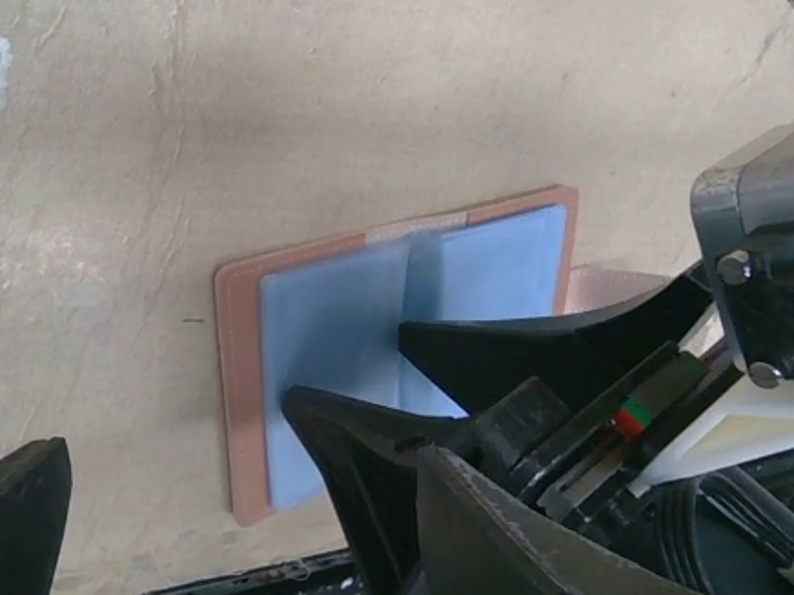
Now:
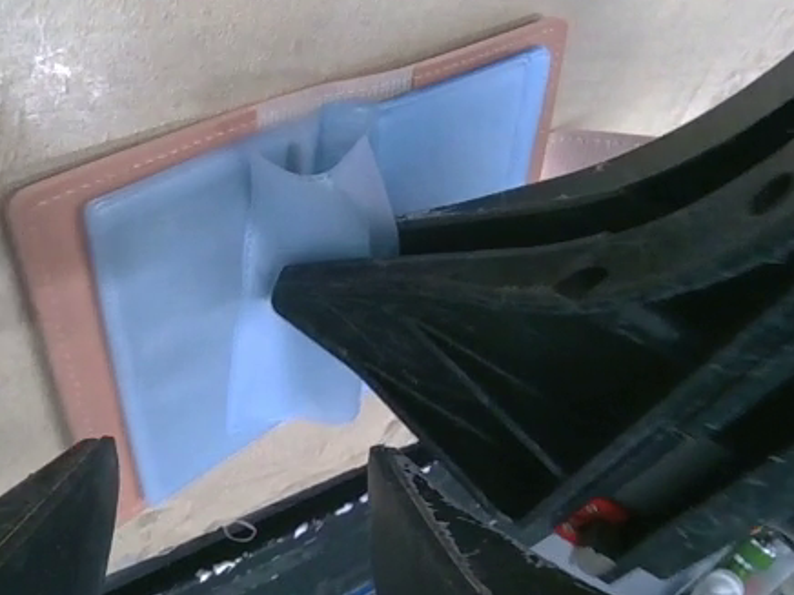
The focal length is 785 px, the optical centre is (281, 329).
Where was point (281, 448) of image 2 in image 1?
hidden
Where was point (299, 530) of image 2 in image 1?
[345, 582]
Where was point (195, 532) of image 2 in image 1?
[263, 561]
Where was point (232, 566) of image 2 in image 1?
out of view
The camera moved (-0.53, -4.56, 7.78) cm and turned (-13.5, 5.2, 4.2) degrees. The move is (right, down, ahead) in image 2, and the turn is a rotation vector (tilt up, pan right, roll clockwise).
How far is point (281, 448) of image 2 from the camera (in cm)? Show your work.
Match in image 1: hidden, so can't triangulate
Depth ≈ 25.2 cm
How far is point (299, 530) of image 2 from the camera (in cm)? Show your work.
Match in image 1: (345, 582)
Lens distortion: small
With the camera's turn undone = (345, 582) rotated by (13.5, -5.2, -4.2) degrees = (283, 386)
Shift in y = 386 - 530 = -144 px
Pixels from centre = 386 - 329 = 57 px
Depth = (focal length · move down - pixels from centre · move ahead) / shift = (785 · (-4.56) - 57 · 7.78) / (-144) = (-3579.6 - 443.46) / (-144) = -4023.06 / (-144) = 27.9 cm
